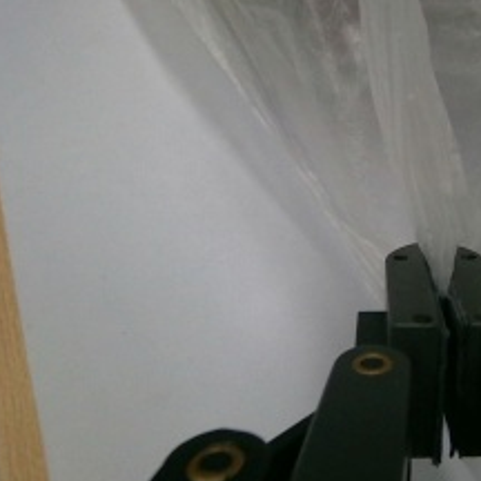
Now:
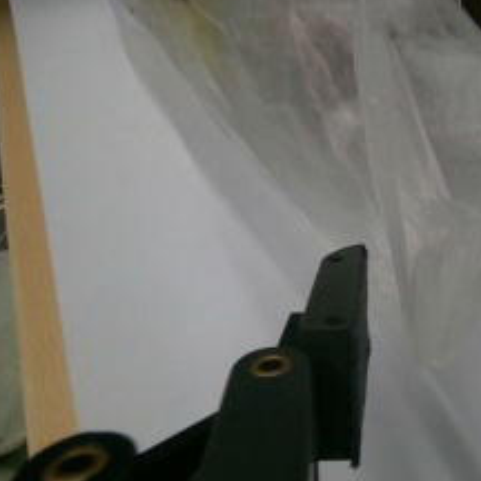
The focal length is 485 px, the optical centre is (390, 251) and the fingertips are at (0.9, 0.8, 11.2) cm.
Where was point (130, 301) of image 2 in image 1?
[99, 264]
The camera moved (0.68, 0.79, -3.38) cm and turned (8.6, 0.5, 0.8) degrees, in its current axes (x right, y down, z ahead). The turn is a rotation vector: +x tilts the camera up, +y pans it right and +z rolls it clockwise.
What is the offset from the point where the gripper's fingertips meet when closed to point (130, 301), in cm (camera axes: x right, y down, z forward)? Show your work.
Match in image 1: (99, 264)
Lens distortion: small
Without the rotation = (99, 264) rotated by (-8.6, -0.5, -0.8) degrees = (89, 342)
Parallax in x = 89 − 130 = -41 px
Pixels from centre = 89 − 390 = -301 px
Depth = (focal length × move right − pixels from centre × move ahead) ÷ parallax = (485 × 0.68 − (-301) × (-3.38)) ÷ (-41) = (329.8 − 1017.38) ÷ (-41) = -687.58 ÷ (-41) = 16.8 cm
Right of the camera = (x − centre x) × depth ÷ focal length = (130 − 390) × 16.8 ÷ 485 = -9.0 cm
Down from the camera = (y − centre y) × depth ÷ focal length = (301 − 251) × 16.8 ÷ 485 = 1.7 cm
Offset = (right, down, depth) − fingertips = (-9.0, 1.7, 16.8) − (0.9, 0.8, 11.2) = (-9.9, 0.9, 5.6) cm
Would closing now pinch that exact spot? no
